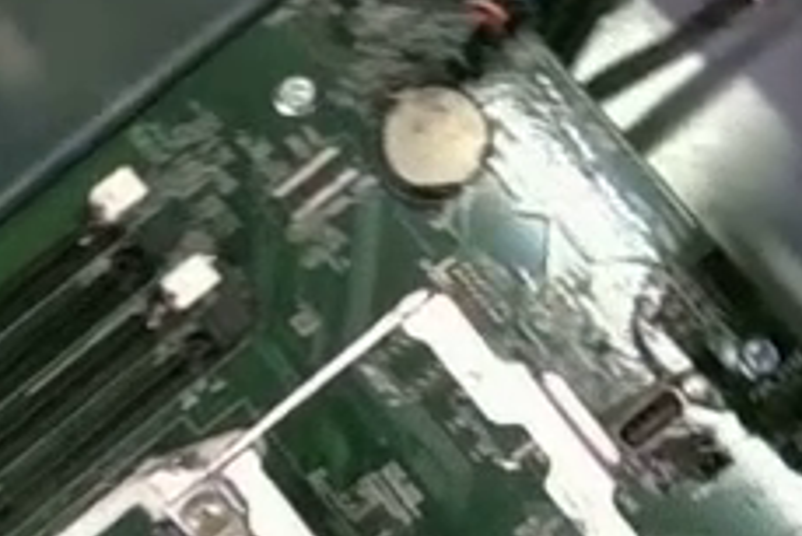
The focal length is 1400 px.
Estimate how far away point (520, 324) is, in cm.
26.5
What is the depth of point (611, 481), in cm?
26.2
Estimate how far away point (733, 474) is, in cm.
26.2
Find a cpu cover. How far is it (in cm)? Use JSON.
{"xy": [537, 436], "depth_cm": 26.3}
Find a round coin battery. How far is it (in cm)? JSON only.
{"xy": [422, 134], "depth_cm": 26.1}
